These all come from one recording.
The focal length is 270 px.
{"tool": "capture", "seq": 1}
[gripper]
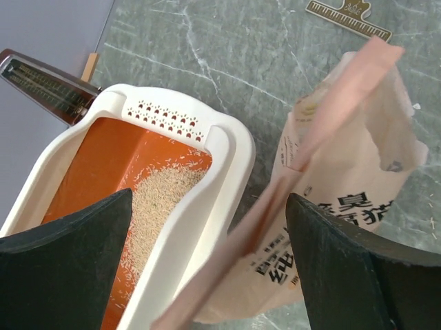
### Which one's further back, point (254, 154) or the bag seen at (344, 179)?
point (254, 154)

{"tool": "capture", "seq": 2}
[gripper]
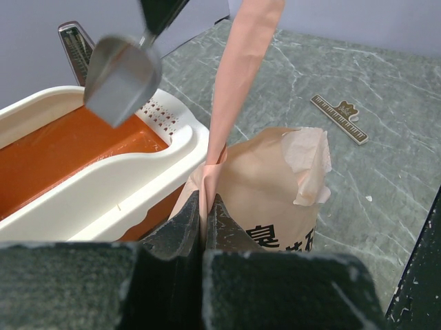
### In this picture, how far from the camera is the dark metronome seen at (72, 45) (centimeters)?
around 50.2 centimetres

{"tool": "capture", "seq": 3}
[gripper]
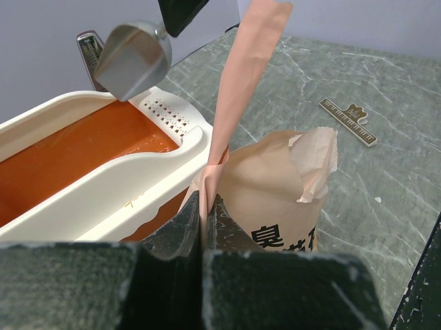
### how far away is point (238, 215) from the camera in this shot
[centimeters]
around 16.6 centimetres

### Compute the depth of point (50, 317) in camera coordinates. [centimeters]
around 2.9 centimetres

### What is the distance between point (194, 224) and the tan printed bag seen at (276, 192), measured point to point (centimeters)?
around 8.1 centimetres

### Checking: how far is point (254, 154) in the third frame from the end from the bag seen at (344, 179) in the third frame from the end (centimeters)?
around 16.2 centimetres

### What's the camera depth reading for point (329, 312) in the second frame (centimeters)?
around 3.0 centimetres

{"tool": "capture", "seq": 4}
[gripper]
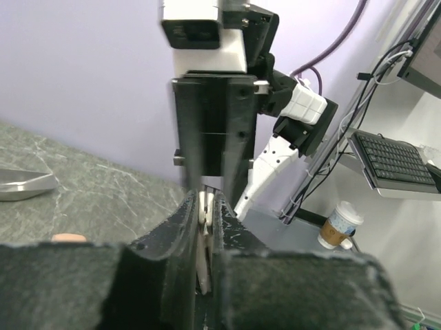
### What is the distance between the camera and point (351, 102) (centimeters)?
around 70.8 centimetres

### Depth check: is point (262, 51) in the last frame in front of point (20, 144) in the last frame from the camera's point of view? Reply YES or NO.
YES

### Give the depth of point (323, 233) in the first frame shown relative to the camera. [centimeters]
around 9.4 centimetres

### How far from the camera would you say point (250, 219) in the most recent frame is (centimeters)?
around 82.6 centimetres

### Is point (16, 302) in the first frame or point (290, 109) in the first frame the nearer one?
point (16, 302) in the first frame

